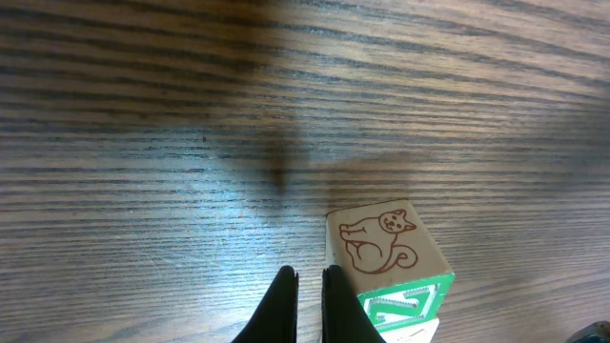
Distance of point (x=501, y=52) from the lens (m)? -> Approximately 0.079 meters.
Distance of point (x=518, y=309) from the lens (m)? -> Approximately 0.203 meters.
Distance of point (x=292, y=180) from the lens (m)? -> Approximately 0.093 meters.
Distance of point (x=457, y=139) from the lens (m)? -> Approximately 0.096 meters.
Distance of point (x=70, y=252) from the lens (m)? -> Approximately 0.094 meters.
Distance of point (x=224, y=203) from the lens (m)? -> Approximately 0.093 meters.
